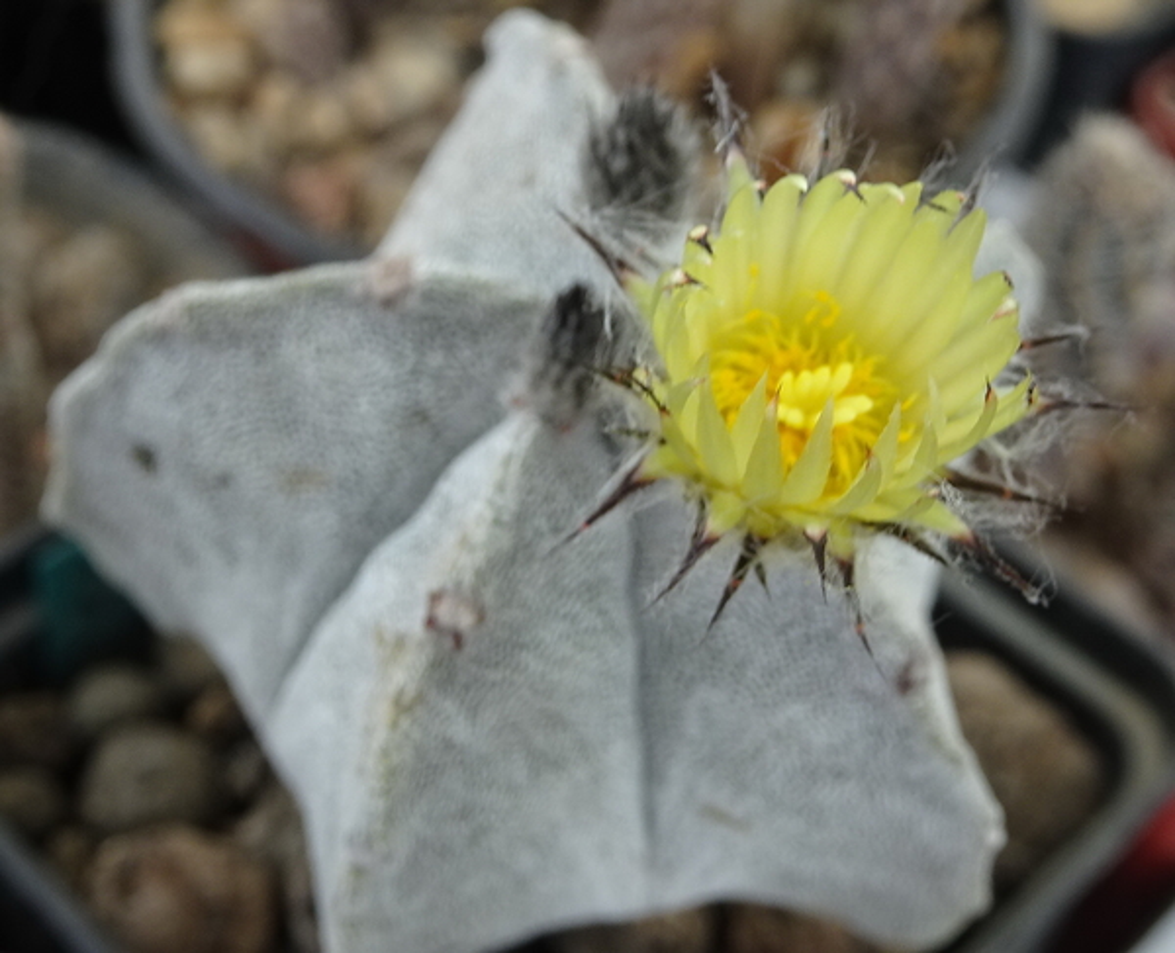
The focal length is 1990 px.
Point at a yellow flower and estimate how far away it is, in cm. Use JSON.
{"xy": [829, 361], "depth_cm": 14.3}
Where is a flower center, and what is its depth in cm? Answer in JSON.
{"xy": [803, 382], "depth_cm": 13.6}
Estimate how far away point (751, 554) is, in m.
0.135
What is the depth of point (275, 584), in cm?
18.1
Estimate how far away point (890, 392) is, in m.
0.141
